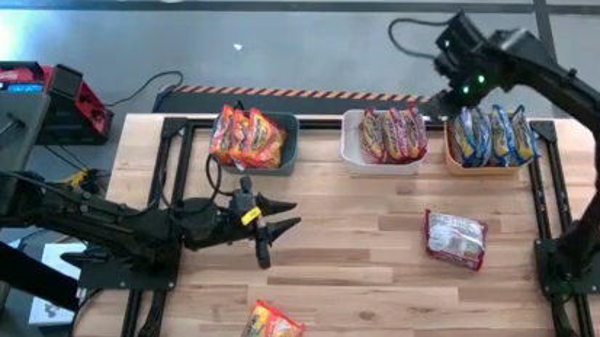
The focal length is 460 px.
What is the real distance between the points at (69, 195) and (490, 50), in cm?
70.2
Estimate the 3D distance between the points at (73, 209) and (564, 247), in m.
0.89
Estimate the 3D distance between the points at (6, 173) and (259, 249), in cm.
41.4
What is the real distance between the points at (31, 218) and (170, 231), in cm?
21.2
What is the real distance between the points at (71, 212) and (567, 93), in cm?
78.0
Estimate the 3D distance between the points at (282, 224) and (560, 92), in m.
0.53
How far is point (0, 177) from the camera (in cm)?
70.9
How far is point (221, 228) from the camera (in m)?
0.85
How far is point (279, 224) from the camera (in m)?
0.88
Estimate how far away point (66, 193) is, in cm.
72.2
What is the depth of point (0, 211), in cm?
69.2
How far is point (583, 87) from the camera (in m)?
0.69
